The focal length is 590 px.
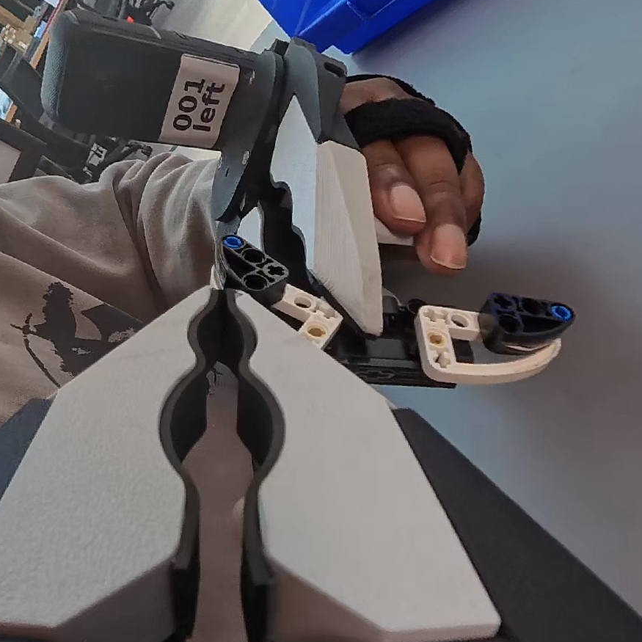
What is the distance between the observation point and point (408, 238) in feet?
0.644

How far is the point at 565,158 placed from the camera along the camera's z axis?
0.308 m

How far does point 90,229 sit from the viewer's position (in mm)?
424

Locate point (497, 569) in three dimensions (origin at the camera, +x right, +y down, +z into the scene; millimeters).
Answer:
(20, 30, 73)

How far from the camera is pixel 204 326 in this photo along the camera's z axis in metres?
0.116

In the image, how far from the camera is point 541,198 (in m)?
0.307

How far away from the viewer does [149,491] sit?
2.98 inches

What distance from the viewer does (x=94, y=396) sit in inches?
3.61

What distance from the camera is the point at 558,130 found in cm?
32.0

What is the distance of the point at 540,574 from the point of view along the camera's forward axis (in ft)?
0.240

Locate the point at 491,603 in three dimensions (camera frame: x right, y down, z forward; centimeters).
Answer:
(1.8, 3.2, 6.9)
